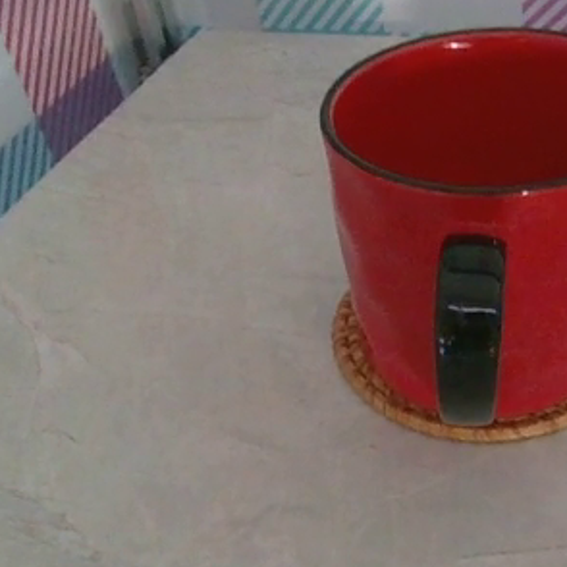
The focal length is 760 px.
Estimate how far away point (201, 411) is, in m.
0.26
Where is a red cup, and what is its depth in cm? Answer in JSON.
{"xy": [490, 153], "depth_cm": 24.0}
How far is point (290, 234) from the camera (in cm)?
32.3
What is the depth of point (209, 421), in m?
0.25
